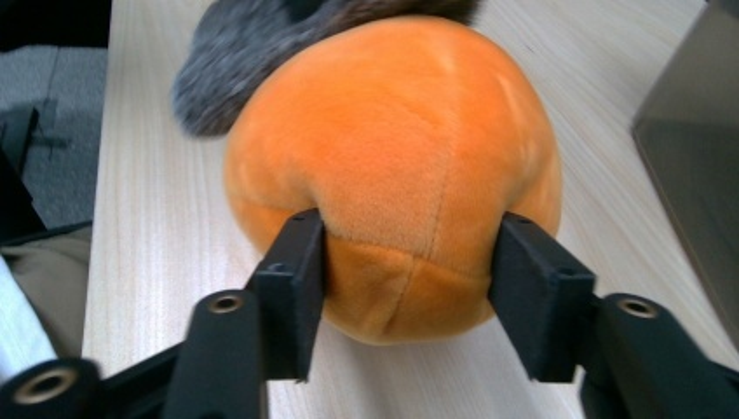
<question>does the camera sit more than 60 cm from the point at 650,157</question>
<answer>no</answer>
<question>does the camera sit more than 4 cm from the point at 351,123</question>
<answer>yes</answer>
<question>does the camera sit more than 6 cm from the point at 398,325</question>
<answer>yes</answer>
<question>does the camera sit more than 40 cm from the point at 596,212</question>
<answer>no</answer>
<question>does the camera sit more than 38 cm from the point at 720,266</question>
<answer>no</answer>
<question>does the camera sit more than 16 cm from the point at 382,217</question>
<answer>no</answer>
